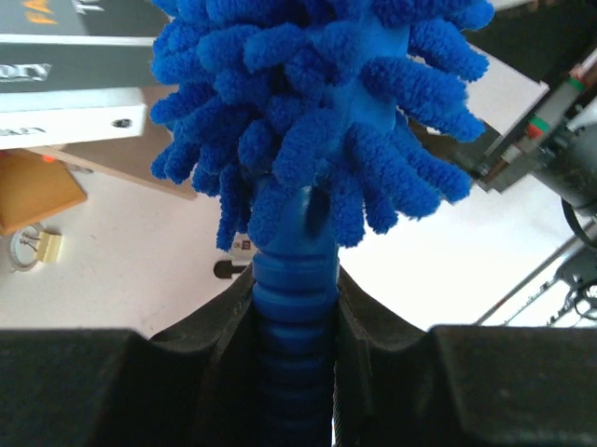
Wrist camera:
**I want to know how far the point at (299,204) is from the point at (48,215).
[A] 8.4 cm
[B] 66.1 cm
[C] 33.2 cm
[D] 16.7 cm**
B

**Say whether the point at (62,239) sits closer to the lens than the point at (299,204) does.
[A] Yes
[B] No**
B

**Next: the point at (48,215) or the point at (407,40), which is closer to the camera?
[A] the point at (407,40)
[B] the point at (48,215)**
A

**how about the point at (209,269), is it farther than 40 cm from the camera
[A] Yes
[B] No**
A

